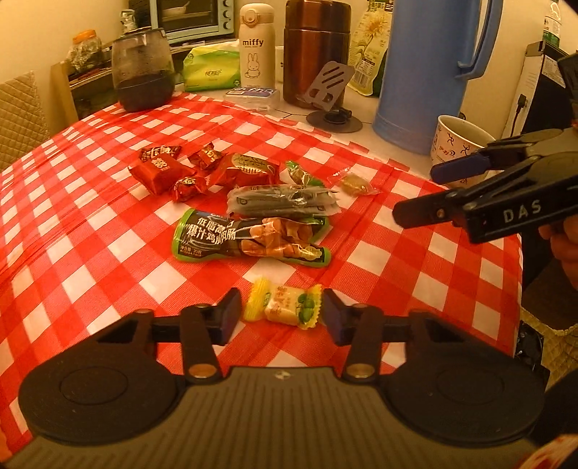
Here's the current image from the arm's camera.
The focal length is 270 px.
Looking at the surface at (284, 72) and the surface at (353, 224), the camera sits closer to the surface at (353, 224).
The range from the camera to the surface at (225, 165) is 0.240 metres.
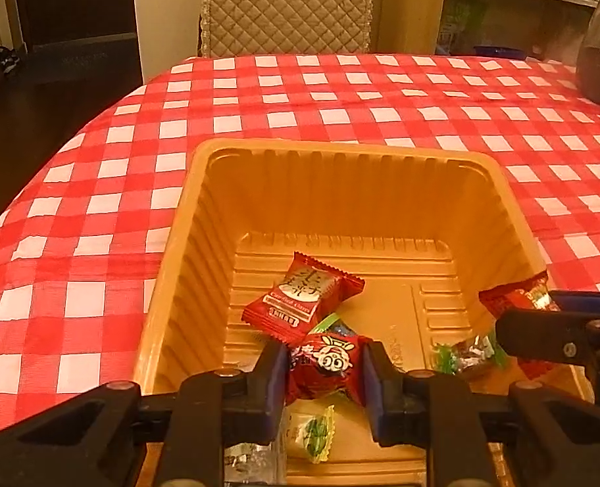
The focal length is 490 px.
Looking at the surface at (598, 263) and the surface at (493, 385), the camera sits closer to the surface at (493, 385).
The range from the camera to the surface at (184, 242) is 0.264 metres.
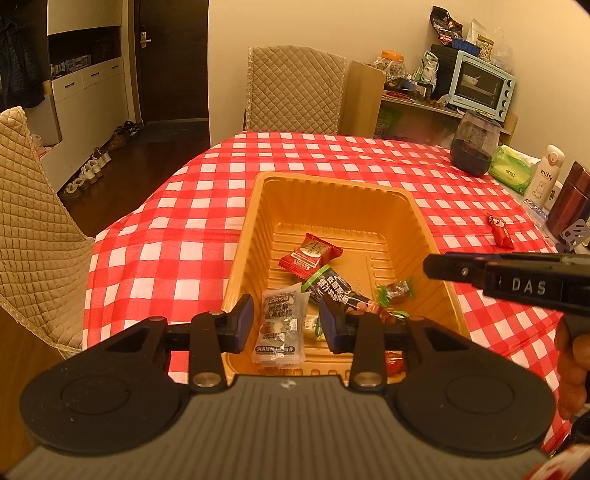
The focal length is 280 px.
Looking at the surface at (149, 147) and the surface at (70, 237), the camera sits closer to the surface at (70, 237).
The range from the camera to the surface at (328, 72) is 1.067 metres.
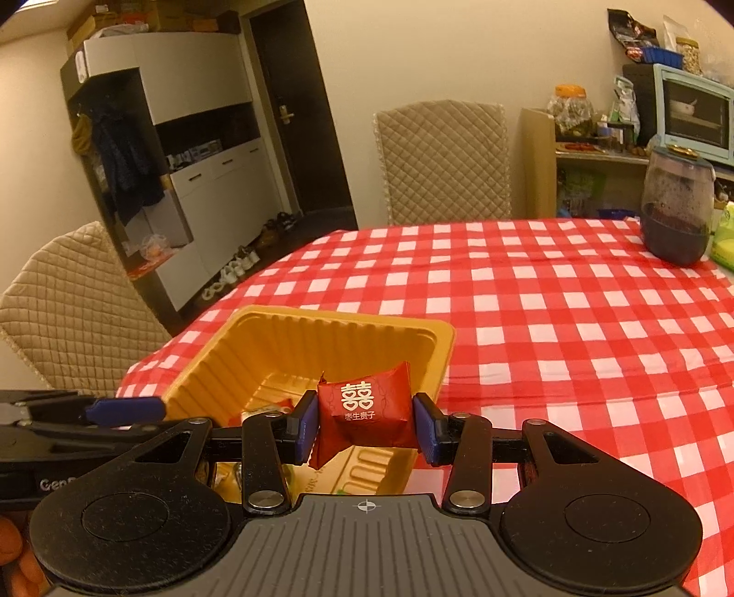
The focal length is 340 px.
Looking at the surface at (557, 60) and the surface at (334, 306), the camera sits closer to the surface at (334, 306).
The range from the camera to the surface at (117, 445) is 0.103 metres.
